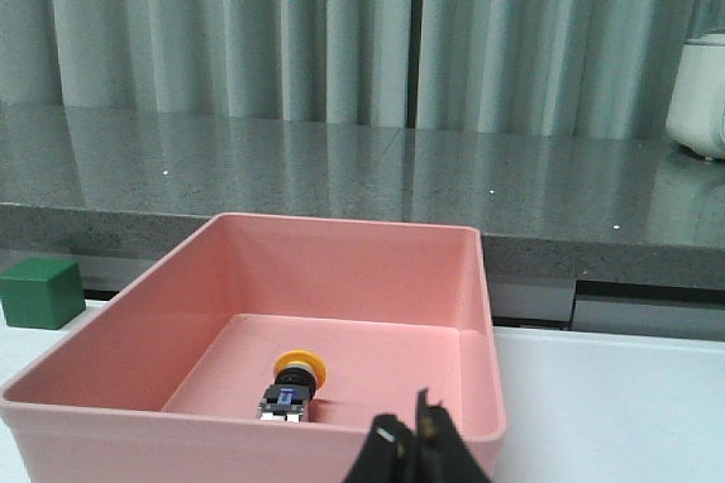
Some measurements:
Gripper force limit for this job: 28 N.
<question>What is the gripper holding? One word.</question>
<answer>Nothing</answer>
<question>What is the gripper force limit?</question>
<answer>The gripper force limit is 28 N.</answer>
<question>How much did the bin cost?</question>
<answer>The photo can't show what the bin cost.</answer>
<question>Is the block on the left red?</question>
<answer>No, the block on the left is green.</answer>
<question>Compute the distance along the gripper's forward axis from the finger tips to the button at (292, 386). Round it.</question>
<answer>The remaining forward travel before the fingers are even with the button at (292, 386) is 27 centimetres.</answer>
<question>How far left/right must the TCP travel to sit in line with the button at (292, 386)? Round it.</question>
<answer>To be in line with the button at (292, 386), the fingertips should slide 8 centimetres to the left.</answer>
